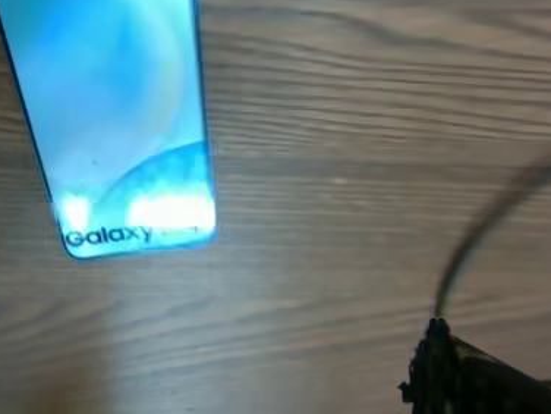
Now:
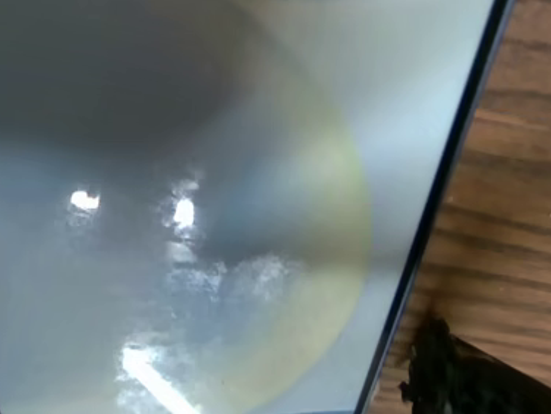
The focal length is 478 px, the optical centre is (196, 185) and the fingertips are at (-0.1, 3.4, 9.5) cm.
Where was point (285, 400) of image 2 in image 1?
[171, 138]
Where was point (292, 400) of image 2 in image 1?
[174, 138]
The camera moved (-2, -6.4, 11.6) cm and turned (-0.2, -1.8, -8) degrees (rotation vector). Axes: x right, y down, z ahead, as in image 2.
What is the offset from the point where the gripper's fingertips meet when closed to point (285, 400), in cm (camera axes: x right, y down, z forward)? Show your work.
Match in image 1: (171, 138)
Lens distortion: small
Corrected for the turn = (171, 138) rotated by (0.2, 1.8, 8) degrees = (193, 134)
Shift in y = 134 - 400 = -266 px
Pixels from centre = 134 - 185 = -51 px
Depth = (focal length · move down - pixels from centre · move ahead) / shift = (478 · (-6.4) - (-51) · 11.6) / (-266) = (-3059.2 - (-591.6)) / (-266) = -2467.6 / (-266) = 9.3 cm
Right of the camera = (x - centre x) · depth / focal length = (285 - 196) · 9.3 / 478 = 1.7 cm
Down from the camera = (y - centre y) · depth / focal length = (400 - 185) · 9.3 / 478 = 4.2 cm
From the fingertips = (right, down, depth) - fingertips = (1.7, 4.2, 9.3) - (-0.1, 3.4, 9.5) = (1.8, 0.8, -0.2) cm
Between the fingers? yes
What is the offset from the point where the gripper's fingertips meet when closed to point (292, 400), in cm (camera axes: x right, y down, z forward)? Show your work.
Match in image 1: (174, 138)
Lens distortion: small
Corrected for the turn = (174, 138) rotated by (0.2, 1.8, 8) degrees = (196, 135)
Shift in y = 135 - 400 = -265 px
Pixels from centre = 135 - 185 = -50 px
Depth = (focal length · move down - pixels from centre · move ahead) / shift = (478 · (-6.4) - (-50) · 11.6) / (-265) = (-3059.2 - (-580)) / (-265) = -2479.2 / (-265) = 9.4 cm
Right of the camera = (x - centre x) · depth / focal length = (292 - 196) · 9.4 / 478 = 1.9 cm
Down from the camera = (y - centre y) · depth / focal length = (400 - 185) · 9.4 / 478 = 4.2 cm
From the fingertips = (right, down, depth) - fingertips = (1.9, 4.2, 9.4) - (-0.1, 3.4, 9.5) = (2.0, 0.8, -0.1) cm
Between the fingers? yes
